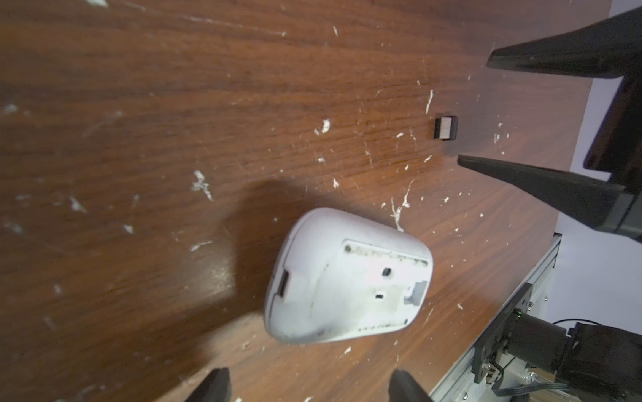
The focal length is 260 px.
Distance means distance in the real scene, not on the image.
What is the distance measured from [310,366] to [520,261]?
0.387 metres

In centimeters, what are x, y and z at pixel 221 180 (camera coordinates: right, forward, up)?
(-3.8, 9.7, 0.7)

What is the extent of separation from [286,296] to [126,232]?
0.056 meters

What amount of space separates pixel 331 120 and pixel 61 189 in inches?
3.97

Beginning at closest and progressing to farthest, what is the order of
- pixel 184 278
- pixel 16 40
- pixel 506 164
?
pixel 16 40 → pixel 184 278 → pixel 506 164

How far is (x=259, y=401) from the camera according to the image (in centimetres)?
11.6

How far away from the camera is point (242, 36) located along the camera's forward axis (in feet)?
0.312

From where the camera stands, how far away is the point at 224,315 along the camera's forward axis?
10.1cm

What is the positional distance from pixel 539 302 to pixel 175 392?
26.77 inches

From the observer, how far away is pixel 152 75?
3.13 inches

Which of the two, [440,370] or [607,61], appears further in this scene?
[440,370]

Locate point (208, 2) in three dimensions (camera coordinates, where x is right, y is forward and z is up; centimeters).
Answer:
(-3.7, 8.7, 5.9)

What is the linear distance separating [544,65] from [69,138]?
21.9 cm

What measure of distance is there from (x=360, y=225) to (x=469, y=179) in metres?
0.160

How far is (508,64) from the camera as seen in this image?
6.55 inches

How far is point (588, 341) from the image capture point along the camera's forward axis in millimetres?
312

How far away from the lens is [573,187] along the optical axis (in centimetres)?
15.0

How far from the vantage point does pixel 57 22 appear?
0.216 ft

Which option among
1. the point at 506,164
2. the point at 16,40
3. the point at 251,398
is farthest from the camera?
the point at 506,164

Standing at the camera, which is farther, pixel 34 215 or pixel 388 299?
pixel 388 299

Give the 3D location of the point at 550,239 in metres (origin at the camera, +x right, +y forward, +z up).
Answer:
(0.427, 0.499, -0.069)

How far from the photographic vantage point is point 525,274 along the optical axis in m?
0.420

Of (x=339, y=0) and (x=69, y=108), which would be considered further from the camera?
(x=339, y=0)
